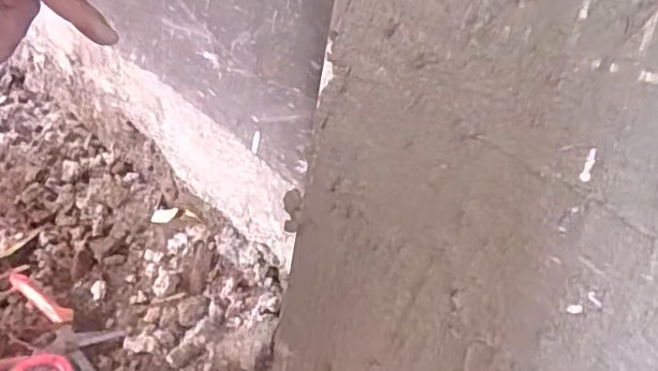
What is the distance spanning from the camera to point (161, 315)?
0.696 meters

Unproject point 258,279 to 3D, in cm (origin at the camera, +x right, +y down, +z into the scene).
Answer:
(-7.8, 10.4, 68.4)

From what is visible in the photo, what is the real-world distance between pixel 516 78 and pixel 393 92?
6.4 centimetres

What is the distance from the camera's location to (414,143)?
0.939ft

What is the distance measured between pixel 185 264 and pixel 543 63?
587 millimetres

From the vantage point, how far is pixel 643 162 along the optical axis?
21.3 cm

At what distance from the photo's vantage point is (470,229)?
0.890 feet

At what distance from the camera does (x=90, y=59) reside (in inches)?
32.09

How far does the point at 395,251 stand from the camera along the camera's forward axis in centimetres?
30.4

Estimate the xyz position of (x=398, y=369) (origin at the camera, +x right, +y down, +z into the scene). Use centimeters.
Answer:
(3.6, 9.3, 31.3)

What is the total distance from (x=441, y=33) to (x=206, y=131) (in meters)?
0.407

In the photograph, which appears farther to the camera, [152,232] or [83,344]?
[152,232]

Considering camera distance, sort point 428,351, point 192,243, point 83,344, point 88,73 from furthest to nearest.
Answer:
1. point 88,73
2. point 192,243
3. point 83,344
4. point 428,351

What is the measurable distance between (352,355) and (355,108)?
0.134m

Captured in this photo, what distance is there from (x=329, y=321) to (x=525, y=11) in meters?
0.201

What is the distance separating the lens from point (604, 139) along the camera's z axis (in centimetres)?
22.2

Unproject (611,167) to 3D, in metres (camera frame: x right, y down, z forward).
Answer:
(0.103, -0.006, 0.221)

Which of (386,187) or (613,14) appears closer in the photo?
(613,14)

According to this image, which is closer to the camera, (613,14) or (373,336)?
(613,14)

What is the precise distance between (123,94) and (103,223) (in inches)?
6.95

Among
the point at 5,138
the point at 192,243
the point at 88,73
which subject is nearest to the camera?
the point at 192,243

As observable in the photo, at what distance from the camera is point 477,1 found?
0.812 ft

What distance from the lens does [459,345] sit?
0.282 m
